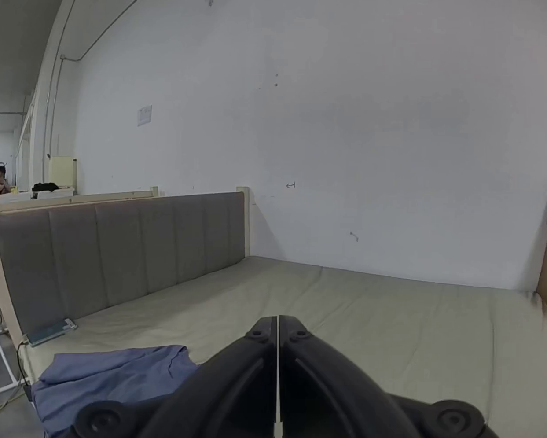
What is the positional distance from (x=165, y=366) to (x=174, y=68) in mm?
1974

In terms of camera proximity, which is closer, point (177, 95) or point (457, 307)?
point (457, 307)

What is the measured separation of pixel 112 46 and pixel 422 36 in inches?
134.61

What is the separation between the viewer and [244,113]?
4.412 ft

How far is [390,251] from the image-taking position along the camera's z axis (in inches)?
40.75

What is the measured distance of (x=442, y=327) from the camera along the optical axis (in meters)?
0.588

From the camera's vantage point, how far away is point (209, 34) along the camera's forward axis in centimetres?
141.8

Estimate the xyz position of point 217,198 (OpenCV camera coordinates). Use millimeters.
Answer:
(-261, -94, 1147)

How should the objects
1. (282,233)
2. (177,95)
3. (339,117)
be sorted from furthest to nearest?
(177,95) → (282,233) → (339,117)

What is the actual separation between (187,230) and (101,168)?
2256 mm

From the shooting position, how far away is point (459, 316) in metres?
0.628

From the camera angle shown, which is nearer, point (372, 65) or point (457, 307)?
point (457, 307)

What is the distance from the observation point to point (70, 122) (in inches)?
126.25

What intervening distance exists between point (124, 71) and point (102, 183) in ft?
4.227

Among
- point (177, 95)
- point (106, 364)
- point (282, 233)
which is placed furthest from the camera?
point (177, 95)

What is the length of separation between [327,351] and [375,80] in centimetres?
120.0

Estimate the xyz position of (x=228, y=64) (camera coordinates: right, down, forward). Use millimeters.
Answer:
(-287, -970, 1359)

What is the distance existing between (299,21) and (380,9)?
45.3 centimetres

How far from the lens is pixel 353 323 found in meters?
0.672

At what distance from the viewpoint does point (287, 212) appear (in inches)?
50.51

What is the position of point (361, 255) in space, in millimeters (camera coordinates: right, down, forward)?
(411, 170, 1107)

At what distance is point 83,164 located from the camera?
2812 mm

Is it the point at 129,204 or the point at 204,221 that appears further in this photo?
the point at 204,221
